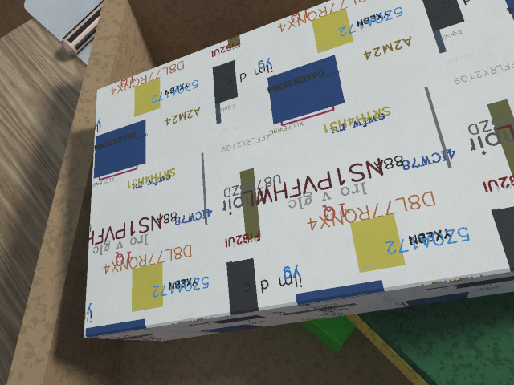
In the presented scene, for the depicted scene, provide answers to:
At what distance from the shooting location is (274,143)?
0.464ft

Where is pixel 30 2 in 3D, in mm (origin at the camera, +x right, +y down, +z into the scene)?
(-190, -160, 364)

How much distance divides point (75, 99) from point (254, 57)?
209 millimetres

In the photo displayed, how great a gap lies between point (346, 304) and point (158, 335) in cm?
7.5

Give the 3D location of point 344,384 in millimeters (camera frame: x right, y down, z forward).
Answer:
(44, 96, 216)

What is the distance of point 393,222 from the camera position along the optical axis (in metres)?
0.118

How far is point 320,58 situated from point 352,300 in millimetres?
79

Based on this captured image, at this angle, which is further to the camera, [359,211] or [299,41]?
[299,41]

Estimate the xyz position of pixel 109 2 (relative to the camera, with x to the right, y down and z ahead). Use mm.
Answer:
(-84, -108, 245)

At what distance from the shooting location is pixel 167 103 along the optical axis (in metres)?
0.166

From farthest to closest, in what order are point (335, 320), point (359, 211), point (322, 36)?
point (335, 320)
point (322, 36)
point (359, 211)

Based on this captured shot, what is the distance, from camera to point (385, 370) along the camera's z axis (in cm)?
21.7

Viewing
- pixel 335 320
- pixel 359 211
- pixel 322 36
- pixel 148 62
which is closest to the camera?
pixel 359 211

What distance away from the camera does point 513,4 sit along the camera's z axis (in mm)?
125

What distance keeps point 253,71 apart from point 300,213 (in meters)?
0.057

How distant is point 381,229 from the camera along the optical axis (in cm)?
11.9

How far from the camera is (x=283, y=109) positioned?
144 millimetres

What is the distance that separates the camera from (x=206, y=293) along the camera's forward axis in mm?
133

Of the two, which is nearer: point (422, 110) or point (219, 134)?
point (422, 110)

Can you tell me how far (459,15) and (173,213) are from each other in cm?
11.0

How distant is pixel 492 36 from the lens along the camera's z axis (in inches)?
4.91
